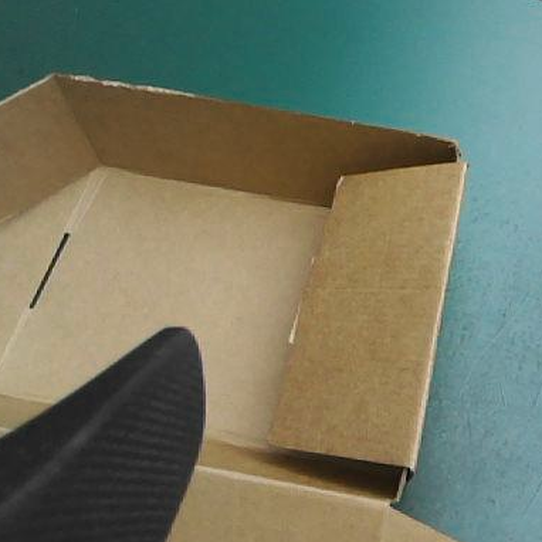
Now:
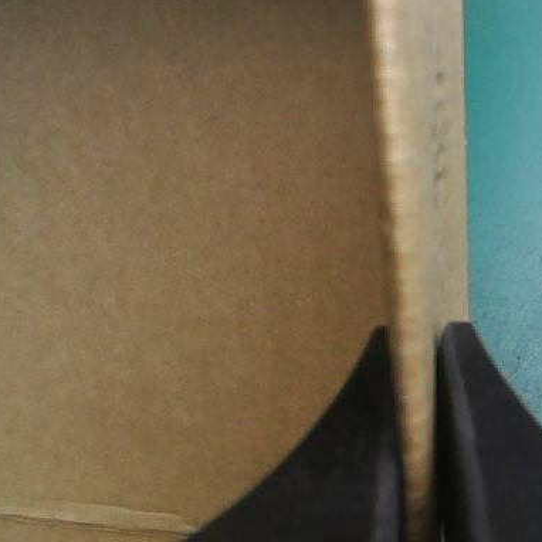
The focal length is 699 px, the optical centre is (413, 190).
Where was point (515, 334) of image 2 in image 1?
[499, 294]
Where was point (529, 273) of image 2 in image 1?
[507, 240]
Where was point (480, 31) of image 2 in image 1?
[439, 23]
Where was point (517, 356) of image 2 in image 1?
[502, 314]
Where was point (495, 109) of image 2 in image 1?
[461, 94]
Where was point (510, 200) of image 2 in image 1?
[482, 176]
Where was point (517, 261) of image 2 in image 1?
[494, 230]
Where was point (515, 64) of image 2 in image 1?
[475, 53]
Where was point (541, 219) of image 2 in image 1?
[512, 192]
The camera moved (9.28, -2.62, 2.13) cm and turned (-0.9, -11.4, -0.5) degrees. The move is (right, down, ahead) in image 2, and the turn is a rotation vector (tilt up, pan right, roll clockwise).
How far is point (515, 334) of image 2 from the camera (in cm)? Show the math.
Match in image 1: (499, 294)
Lens distortion: small
Without the rotation = (499, 294) rotated by (0.9, 11.4, 0.5) degrees = (644, 289)
Parallax in x = 644 - 515 = 129 px
Pixels from centre = 644 - 413 = 231 px
Depth = (focal length · move right - pixels from centre · move ahead) / parallax = (699 · 9.28 - 231 · 2.13) / 129 = (6486.72 - 492.03) / 129 = 5994.69 / 129 = 46.5 cm
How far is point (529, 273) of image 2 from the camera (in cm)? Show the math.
Match in image 1: (507, 240)
Lens distortion: small
Without the rotation = (507, 240) rotated by (0.9, 11.4, 0.5) degrees = (654, 233)
Parallax in x = 654 - 529 = 125 px
Pixels from centre = 654 - 413 = 241 px
Depth = (focal length · move right - pixels from centre · move ahead) / parallax = (699 · 9.28 - 241 · 2.13) / 125 = (6486.72 - 513.33) / 125 = 5973.39 / 125 = 47.8 cm
